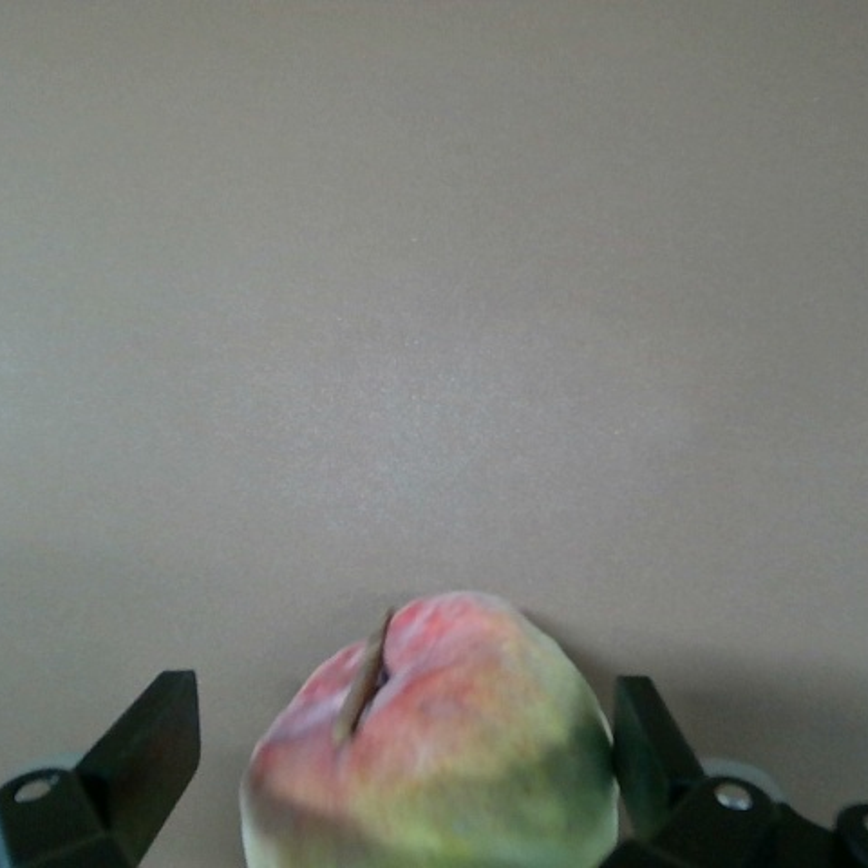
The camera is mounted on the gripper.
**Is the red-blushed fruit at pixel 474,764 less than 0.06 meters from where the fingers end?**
yes

